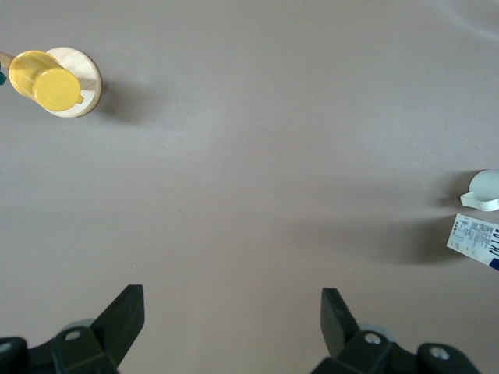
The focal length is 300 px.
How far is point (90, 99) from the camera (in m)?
0.56
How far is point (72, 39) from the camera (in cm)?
57.5
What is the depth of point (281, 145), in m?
0.59
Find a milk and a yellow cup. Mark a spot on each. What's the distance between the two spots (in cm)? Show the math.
Milk: at (476, 238), depth ~ 53.8 cm
Yellow cup: at (47, 79), depth ~ 42.5 cm
Offset across the image ~ 73.7 cm
Depth offset = 53.8 - 42.5 = 11.3 cm
Straight-line distance = sqrt(offset across the image**2 + depth offset**2) = sqrt(73.7**2 + 11.3**2) = 74.6 cm
